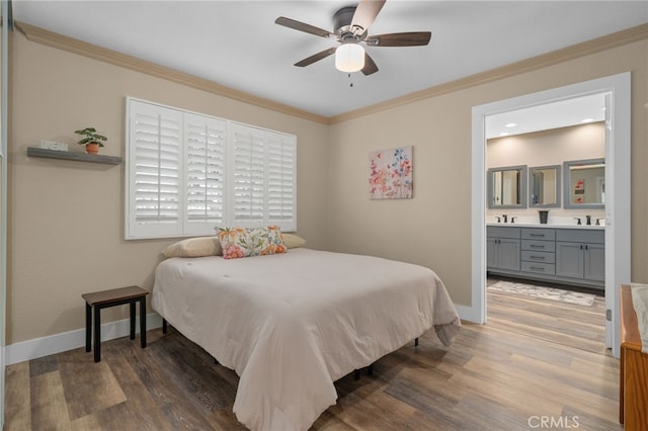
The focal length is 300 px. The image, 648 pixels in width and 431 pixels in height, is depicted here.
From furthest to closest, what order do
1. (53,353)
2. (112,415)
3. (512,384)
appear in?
(53,353)
(512,384)
(112,415)

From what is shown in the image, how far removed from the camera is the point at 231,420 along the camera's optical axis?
5.50ft

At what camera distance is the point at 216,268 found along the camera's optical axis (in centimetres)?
241

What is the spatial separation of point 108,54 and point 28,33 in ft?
1.68

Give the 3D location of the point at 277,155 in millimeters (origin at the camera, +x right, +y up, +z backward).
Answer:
(-615, 804, -4051)

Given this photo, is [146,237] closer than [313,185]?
Yes

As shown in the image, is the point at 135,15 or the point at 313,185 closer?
the point at 135,15

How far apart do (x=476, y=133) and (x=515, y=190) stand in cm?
305

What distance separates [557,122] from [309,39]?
4.19 metres

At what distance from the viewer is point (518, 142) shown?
552 centimetres

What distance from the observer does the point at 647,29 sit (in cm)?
231

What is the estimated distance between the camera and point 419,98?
11.8 ft

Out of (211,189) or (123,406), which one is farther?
(211,189)

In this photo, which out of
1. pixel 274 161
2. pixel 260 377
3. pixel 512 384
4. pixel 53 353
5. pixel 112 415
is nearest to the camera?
pixel 260 377

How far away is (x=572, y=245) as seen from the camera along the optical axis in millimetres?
4477

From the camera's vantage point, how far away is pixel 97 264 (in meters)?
2.69

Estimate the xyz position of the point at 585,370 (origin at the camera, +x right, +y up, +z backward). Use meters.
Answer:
(1.91, -1.13, -2.21)

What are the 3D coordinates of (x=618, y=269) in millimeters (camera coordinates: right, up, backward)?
(2357, -434, -2432)

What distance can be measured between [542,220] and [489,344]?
3507 mm

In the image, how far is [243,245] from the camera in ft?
10.00

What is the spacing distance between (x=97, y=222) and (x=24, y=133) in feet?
2.75

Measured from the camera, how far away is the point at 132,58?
2822 millimetres

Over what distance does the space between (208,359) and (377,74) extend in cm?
307
